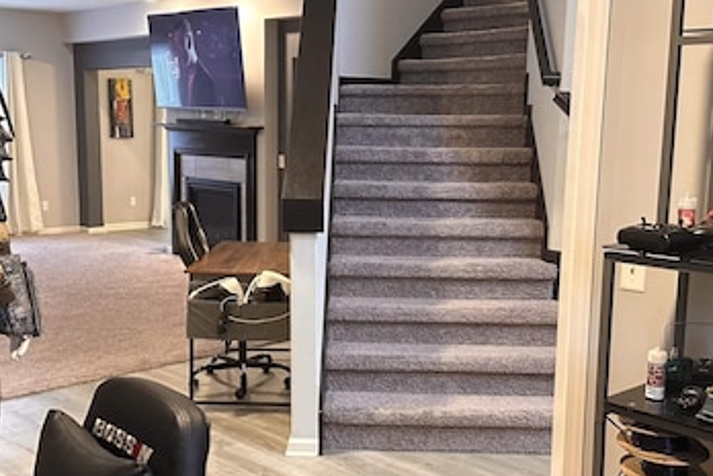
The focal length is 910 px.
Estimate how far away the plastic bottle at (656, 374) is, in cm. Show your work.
Endpoints: (658, 347), (654, 402)
Physical size ≈ 12.3 cm
Size in the image = √((658 - 654)² + (402 - 347)²) = 55 px
Distance = focal length × physical size / size in the image = 910 × 12.3 / 55 = 203.5 cm
